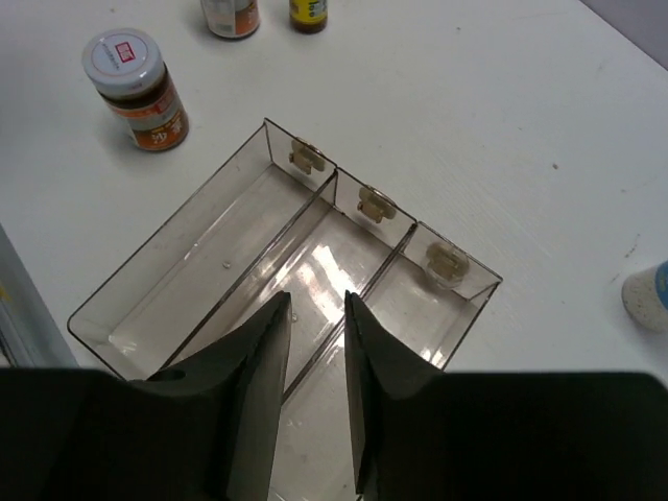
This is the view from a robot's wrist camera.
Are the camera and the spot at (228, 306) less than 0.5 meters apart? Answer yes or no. yes
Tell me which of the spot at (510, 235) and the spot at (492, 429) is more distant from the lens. the spot at (510, 235)
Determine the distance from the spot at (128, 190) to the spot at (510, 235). about 0.374 meters
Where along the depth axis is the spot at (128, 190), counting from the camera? about 0.393 meters
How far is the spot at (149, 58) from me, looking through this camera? about 0.331 meters
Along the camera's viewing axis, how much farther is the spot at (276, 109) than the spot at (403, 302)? about 0.066 meters
